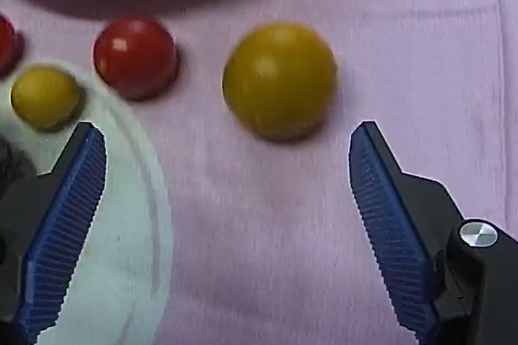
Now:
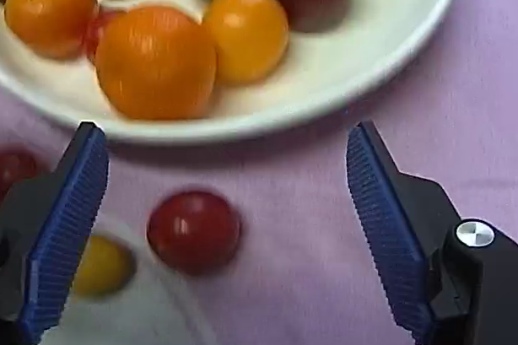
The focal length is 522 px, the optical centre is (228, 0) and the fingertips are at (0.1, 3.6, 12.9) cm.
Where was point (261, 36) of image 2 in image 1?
out of view
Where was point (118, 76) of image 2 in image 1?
out of view
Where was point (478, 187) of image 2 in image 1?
[403, 17]
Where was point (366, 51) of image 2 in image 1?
out of view
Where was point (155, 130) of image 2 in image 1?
out of view
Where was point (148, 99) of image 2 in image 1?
out of view
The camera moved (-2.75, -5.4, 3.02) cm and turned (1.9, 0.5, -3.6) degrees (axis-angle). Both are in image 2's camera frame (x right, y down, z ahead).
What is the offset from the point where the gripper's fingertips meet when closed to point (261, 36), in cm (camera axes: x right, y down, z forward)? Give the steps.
Same point in image 1: out of view, so can't triangulate
Depth ≈ 20.2 cm
Right of the camera = (x - centre x) · depth / focal length = (261 - 228) · 20.2 / 522 = 1.3 cm
Down from the camera = (y - centre y) · depth / focal length = (36 - 0) · 20.2 / 522 = 1.4 cm
From the fingertips = (right, down, depth) - fingertips = (1.3, 1.4, 20.2) - (0.1, 3.6, 12.9) = (1.2, -2.2, 7.3) cm
If I closed now, would that point be between the fingertips? no
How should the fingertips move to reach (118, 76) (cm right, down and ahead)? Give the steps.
Same point in image 1: out of view, so can't triangulate
Depth ≈ 18.0 cm
Right of the camera = (x - centre x) · depth / focal length = (118 - 228) · 18.0 / 522 = -3.8 cm
Down from the camera = (y - centre y) · depth / focal length = (76 - 0) · 18.0 / 522 = 2.6 cm
From the fingertips = (right, down, depth) - fingertips = (-3.8, 2.6, 18.0) - (0.1, 3.6, 12.9) = (-3.9, -1.0, 5.1) cm
If I closed now, would that point be between the fingertips? no
